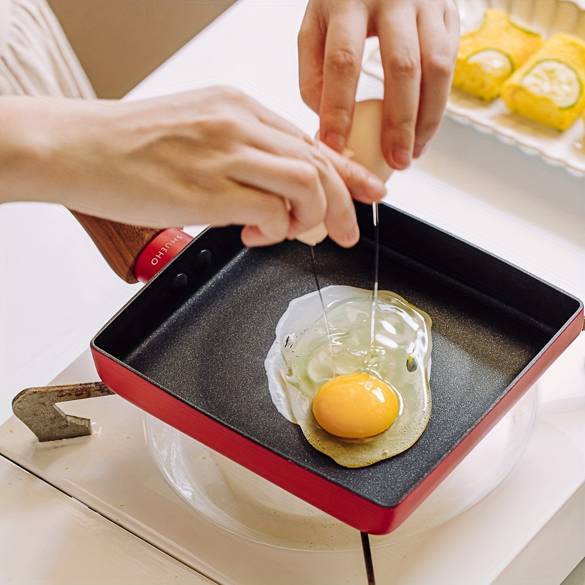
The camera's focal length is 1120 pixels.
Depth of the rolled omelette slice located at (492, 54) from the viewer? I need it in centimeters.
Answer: 66.8 cm
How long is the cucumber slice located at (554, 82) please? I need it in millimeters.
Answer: 33 mm
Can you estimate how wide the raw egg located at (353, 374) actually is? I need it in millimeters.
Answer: 87 mm
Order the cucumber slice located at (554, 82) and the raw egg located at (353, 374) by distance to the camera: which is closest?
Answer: the raw egg
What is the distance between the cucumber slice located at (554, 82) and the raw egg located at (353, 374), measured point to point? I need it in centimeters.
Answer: 22.9 cm
